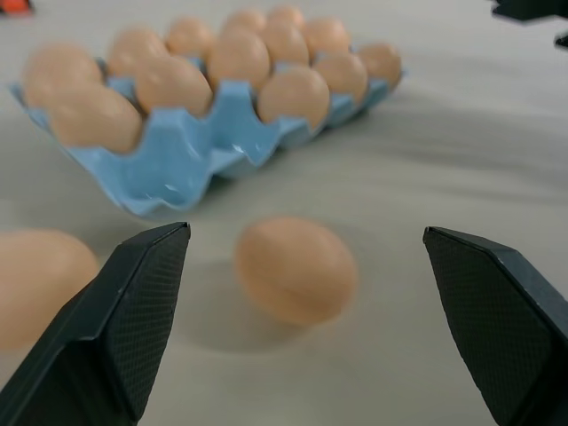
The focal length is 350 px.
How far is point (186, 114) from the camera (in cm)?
18.9
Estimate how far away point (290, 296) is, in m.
0.124
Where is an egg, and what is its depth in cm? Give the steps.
Location: (296, 272)
Endpoints: (240, 235), (347, 302)
Size in pixels = sqrt((347 - 240)^2 + (302 - 235)^2) = 126 px
Physical size: about 4.8 cm
Depth = focal length * physical size / size in pixels = 350 * 4.8 / 126 = 13.3 cm
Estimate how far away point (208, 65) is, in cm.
23.0
